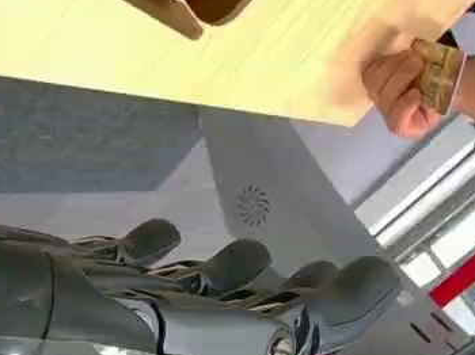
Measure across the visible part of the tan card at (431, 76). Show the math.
Actual span ≈ 5.9 cm
Endpoints: (424, 102), (441, 43)
Span in the image = √((441 − 424)² + (102 − 43)²) = 61 px
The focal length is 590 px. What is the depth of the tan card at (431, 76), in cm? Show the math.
Depth = focal length × actual span / span in the image = 590 × 5.9 / 61 = 57.1 cm
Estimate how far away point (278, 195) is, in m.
1.32
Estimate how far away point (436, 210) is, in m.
3.91
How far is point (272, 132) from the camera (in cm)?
143.1
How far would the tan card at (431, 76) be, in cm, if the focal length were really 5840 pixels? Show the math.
Depth = focal length × actual span / span in the image = 5840 × 5.9 / 61 = 564.9 cm
